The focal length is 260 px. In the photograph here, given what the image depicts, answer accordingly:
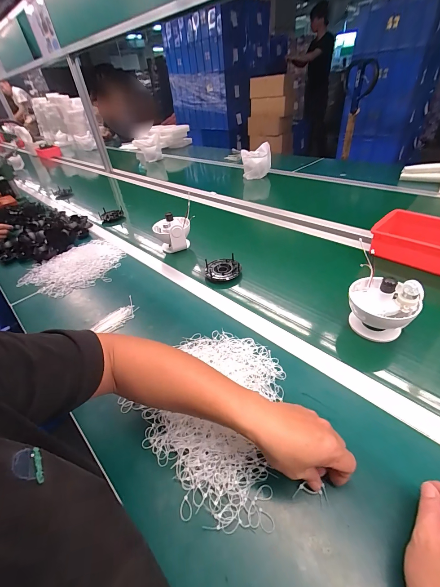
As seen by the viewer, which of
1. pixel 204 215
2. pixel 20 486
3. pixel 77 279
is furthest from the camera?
pixel 204 215

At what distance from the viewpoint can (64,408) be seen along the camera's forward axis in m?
0.290

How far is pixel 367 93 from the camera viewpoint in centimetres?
191.8

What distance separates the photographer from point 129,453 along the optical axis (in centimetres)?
41.1

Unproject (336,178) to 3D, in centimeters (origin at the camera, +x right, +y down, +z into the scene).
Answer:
(58.9, -58.0, 133.1)

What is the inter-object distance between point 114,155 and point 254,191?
1.640 meters

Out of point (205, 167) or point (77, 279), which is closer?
point (77, 279)

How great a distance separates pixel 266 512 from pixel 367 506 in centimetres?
12.3

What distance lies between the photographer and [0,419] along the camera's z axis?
8.39 inches

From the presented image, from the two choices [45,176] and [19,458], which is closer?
[19,458]

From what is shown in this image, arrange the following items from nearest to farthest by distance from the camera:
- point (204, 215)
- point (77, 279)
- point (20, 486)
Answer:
point (20, 486) < point (77, 279) < point (204, 215)

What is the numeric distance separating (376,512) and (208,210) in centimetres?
103.4

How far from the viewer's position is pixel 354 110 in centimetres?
196.7

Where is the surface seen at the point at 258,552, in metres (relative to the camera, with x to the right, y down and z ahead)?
(0.044, 0.291, 0.296)

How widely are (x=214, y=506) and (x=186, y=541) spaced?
0.046 m

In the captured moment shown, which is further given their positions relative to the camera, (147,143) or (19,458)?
(147,143)

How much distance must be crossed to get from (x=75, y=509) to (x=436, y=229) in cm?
92.2

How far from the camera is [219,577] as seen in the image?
28.5 cm

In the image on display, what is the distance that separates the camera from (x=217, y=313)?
58.9 cm

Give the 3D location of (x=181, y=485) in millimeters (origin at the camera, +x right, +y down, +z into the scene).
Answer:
(-51, 255, 350)

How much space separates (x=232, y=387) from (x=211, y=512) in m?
0.154

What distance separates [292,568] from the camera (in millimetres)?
283

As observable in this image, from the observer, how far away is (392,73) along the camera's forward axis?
6.246 ft
